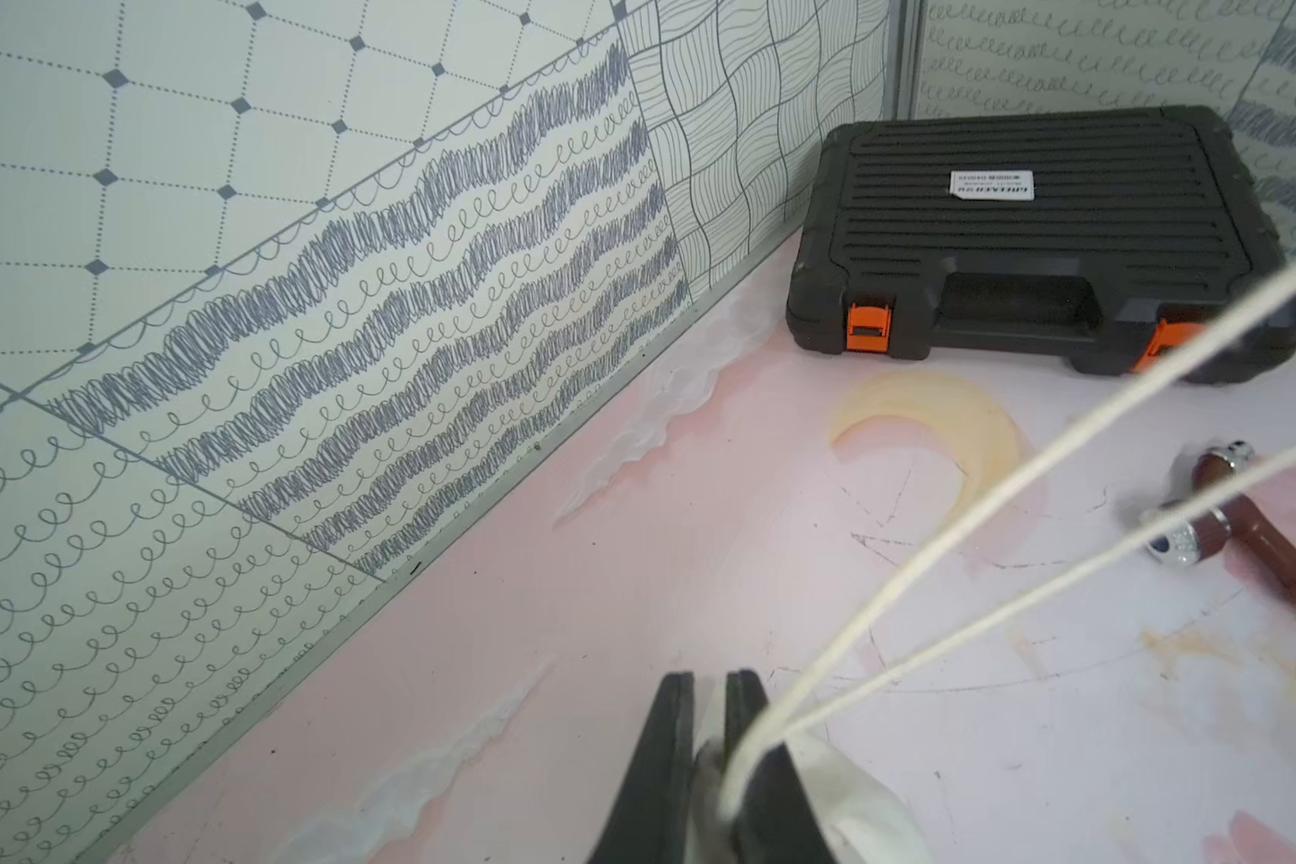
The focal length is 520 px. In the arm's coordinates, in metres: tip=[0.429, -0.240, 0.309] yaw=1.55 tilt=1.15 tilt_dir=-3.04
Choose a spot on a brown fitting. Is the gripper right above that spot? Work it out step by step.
Brown fitting: pixel (1248, 527)
Going straight down, the gripper lands at: (826, 798)
Error right in the picture ~ 0.291 m
Error up in the picture ~ 0.131 m
Picture right, in the arm's axes = (cos(yaw), sin(yaw)) = (cos(1.55), sin(1.55)) = (0.021, 1.000)
Picture up, in the arm's axes = (-sin(yaw), cos(yaw)) = (-1.000, 0.021)
Move = error right * picture right + error up * picture up = 0.291 * (0.021, 1.000) + 0.131 * (-1.000, 0.021) = (-0.125, 0.294) m
New position = tip + move = (0.429, -0.240) + (-0.125, 0.294) = (0.304, 0.054) m
Distance to move = sqrt((-0.125)**2 + 0.294**2) = 0.319 m
Lined up (within 0.02 m)? 0.319 >= 0.02, so no
